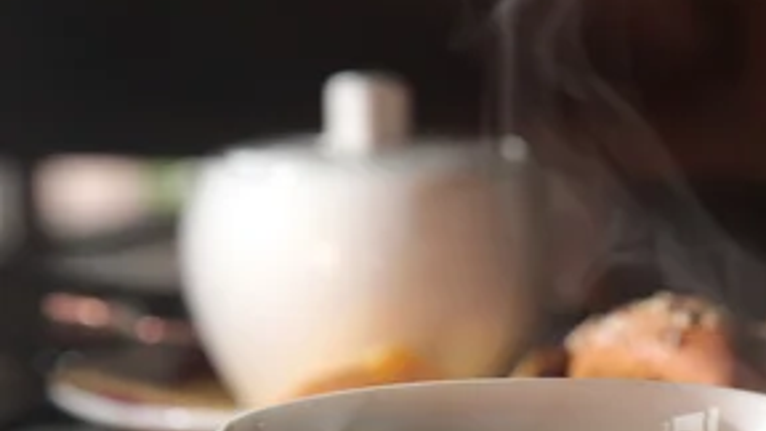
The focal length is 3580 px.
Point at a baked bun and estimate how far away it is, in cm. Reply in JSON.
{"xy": [663, 344], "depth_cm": 91.9}
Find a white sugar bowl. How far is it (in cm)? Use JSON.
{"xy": [363, 254], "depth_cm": 100.9}
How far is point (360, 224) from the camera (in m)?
1.010
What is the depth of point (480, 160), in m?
1.037
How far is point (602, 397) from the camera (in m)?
0.612
